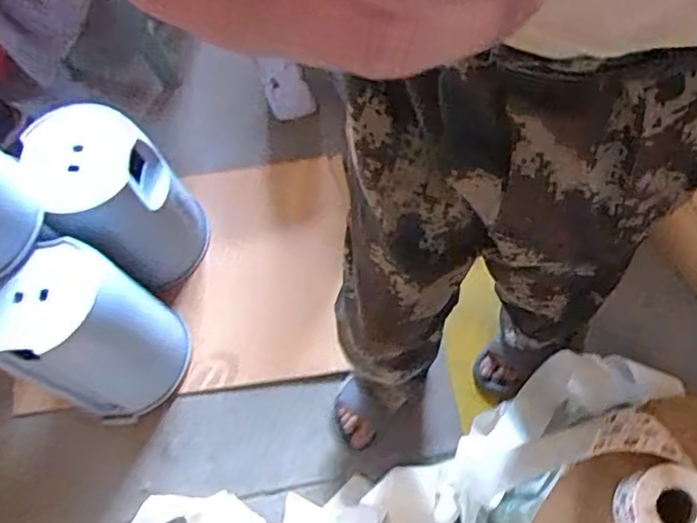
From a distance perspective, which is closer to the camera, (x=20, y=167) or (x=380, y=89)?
(x=380, y=89)

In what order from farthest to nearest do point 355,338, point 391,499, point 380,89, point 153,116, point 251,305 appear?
1. point 153,116
2. point 251,305
3. point 391,499
4. point 355,338
5. point 380,89

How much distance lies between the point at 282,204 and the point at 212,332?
35.7cm

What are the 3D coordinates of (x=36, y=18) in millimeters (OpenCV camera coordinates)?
(-678, -534, 1515)

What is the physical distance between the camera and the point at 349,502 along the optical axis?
1.214 metres

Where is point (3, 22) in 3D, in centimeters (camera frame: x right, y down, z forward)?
(-71.5, -49.9, 145.3)

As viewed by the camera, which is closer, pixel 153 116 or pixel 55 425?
pixel 55 425

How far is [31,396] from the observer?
1478mm

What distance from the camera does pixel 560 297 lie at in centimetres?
77.8

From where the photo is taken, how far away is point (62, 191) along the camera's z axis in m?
1.243

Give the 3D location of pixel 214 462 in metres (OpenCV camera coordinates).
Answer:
(-0.279, 0.431, 1.347)

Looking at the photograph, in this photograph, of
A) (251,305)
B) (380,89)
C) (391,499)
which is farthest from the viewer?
(251,305)

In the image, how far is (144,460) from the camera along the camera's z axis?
1361mm

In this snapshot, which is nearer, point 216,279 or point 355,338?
point 355,338

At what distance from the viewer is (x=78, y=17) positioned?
1.600 meters

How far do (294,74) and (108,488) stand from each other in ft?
3.677

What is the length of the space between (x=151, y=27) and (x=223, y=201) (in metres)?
0.521

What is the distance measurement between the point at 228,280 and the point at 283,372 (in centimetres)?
27.2

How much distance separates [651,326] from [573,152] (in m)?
0.864

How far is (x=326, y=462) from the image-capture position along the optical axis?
1297 mm

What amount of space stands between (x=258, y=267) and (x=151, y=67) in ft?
2.222

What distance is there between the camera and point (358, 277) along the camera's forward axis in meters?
0.720

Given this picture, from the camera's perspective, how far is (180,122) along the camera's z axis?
1.884 meters
